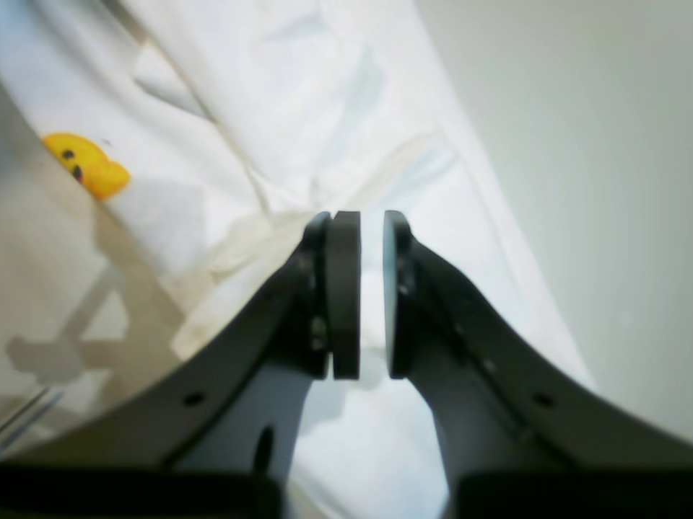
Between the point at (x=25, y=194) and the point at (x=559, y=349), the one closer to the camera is the point at (x=25, y=194).
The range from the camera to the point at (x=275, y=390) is 3.0 inches.
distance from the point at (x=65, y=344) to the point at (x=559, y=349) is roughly 9.5 inches
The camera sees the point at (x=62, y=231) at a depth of 7.1 inches.
